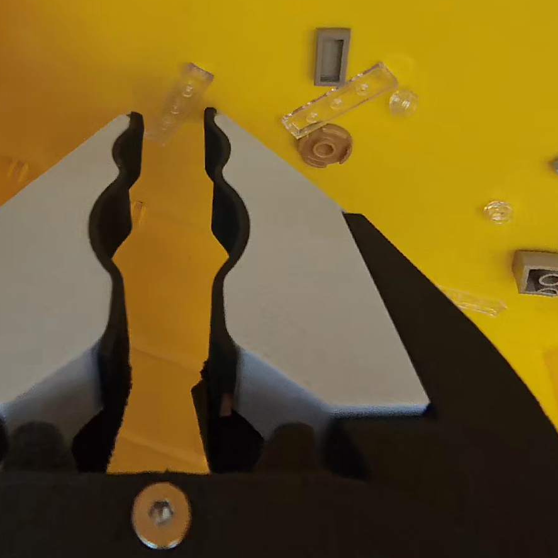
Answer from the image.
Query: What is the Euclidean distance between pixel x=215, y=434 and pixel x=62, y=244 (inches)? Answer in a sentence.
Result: The 3D distance between pixel x=215, y=434 and pixel x=62, y=244 comes to 3.9 inches.
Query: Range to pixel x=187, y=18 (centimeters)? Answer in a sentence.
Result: The depth of pixel x=187, y=18 is 11.8 centimeters.
